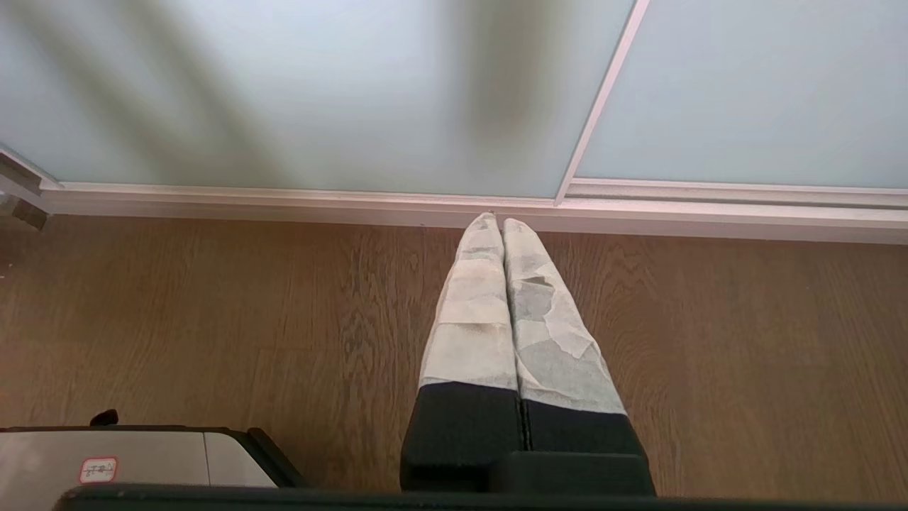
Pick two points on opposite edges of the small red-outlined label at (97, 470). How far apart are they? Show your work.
Physical size ≈ 3.3 cm
Opposite edges: (80, 471), (116, 469)
Apparent size = sqrt((116 - 80)^2 + (471 - 469)^2) = 36 px
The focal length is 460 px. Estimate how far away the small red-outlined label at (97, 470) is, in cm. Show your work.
Distance = focal length * physical size / apparent size = 460 * 3.3 / 36 = 42.2 cm
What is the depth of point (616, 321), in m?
0.777
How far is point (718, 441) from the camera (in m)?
0.721
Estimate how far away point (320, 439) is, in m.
0.685
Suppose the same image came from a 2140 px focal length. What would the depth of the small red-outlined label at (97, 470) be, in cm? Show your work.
Distance = focal length * physical size / apparent size = 2140 * 3.3 / 36 = 196.2 cm
